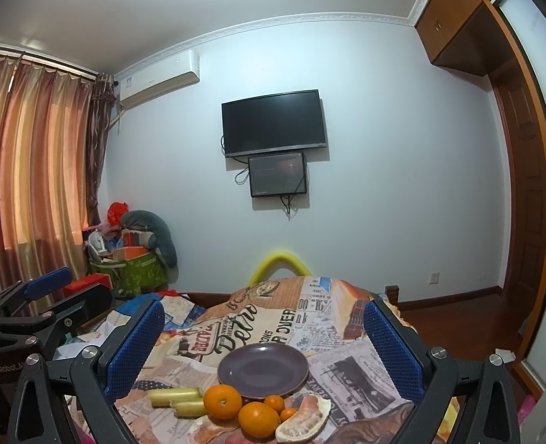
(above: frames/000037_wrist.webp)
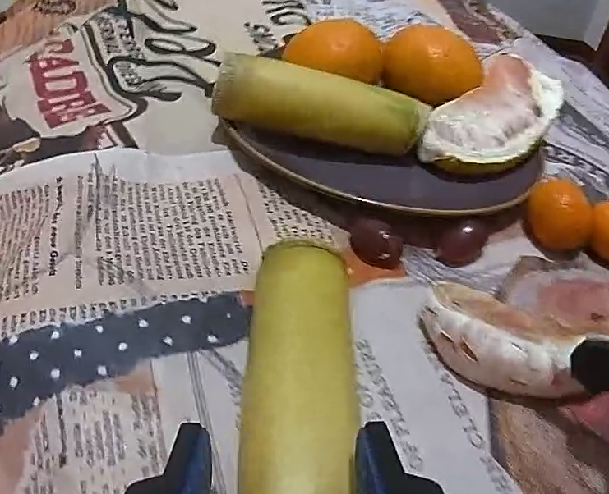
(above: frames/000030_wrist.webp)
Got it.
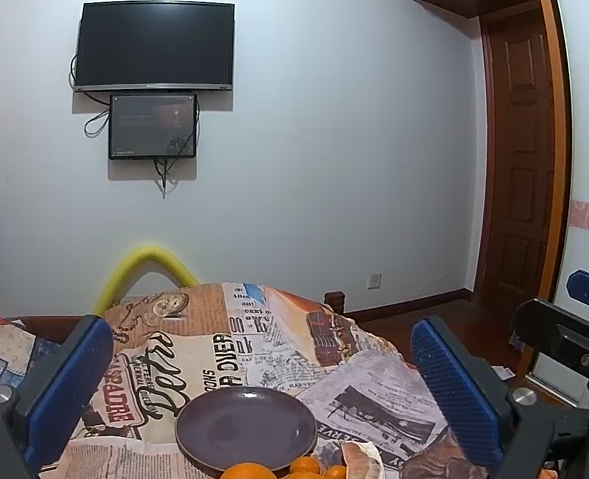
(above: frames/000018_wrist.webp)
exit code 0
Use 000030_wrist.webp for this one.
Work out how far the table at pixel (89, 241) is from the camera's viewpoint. The depth is 20 cm.
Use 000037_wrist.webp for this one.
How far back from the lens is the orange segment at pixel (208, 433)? The camera is 25 cm from the orange segment at pixel (208, 433).
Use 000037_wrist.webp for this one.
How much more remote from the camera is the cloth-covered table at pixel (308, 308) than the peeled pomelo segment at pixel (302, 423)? Estimated 49 cm.
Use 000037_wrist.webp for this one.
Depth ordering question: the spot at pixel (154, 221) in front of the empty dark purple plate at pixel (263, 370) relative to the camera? No
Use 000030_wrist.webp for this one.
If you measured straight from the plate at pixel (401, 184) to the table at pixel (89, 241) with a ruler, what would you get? Around 16 cm.
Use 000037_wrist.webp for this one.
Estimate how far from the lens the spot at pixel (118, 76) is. The camera is 183 cm from the spot at pixel (118, 76).
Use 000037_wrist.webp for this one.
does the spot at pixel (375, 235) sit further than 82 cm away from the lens Yes
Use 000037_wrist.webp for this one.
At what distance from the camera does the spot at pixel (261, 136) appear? The depth is 161 cm.
